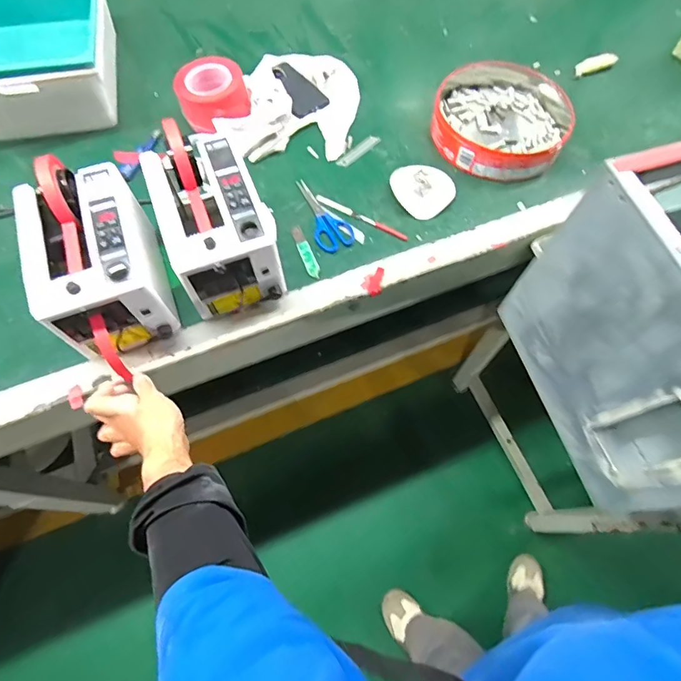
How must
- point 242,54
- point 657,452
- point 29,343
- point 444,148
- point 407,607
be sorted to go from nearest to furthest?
point 657,452
point 29,343
point 444,148
point 242,54
point 407,607

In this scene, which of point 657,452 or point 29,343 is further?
point 29,343

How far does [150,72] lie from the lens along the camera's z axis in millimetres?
850

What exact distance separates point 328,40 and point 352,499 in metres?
1.19

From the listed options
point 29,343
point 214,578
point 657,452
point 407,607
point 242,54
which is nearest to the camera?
point 214,578

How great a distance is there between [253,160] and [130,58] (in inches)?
14.79

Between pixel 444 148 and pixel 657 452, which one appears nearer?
pixel 657 452

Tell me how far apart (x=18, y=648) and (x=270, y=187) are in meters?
1.43

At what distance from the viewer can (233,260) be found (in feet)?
1.83

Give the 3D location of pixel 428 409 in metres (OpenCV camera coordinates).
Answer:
(0.266, 0.206, 1.317)

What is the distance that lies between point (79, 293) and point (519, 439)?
1058 millimetres

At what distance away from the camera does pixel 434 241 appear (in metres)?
0.70

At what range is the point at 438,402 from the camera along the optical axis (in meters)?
1.30

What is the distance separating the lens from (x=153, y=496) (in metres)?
0.40

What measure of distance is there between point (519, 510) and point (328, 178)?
1.06 metres

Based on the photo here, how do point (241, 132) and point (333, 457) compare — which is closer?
point (241, 132)

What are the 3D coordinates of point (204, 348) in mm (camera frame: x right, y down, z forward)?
(-197, 11, 638)

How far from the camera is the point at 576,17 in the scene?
0.97 metres

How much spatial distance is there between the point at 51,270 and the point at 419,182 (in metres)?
0.56

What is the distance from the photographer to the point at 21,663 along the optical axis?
1242mm

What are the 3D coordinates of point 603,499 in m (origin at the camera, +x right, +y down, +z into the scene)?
(0.320, 0.193, 0.534)

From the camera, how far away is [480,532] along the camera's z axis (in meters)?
1.28

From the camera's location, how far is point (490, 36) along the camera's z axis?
102.6 cm
